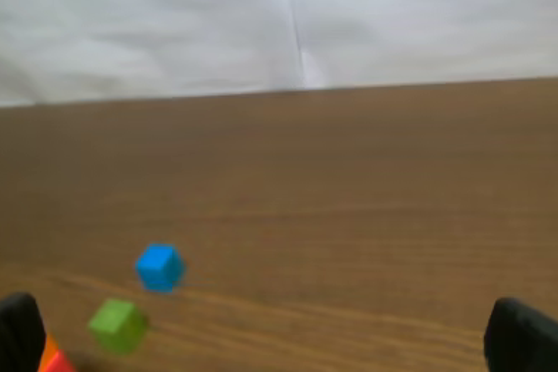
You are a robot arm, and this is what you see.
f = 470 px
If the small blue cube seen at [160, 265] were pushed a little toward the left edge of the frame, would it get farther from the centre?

Yes.

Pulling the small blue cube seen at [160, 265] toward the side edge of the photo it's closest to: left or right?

Left.

